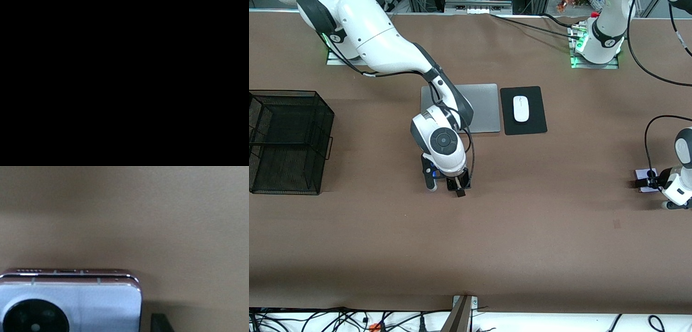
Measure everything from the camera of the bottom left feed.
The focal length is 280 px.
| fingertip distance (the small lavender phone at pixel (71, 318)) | 3.2 cm |
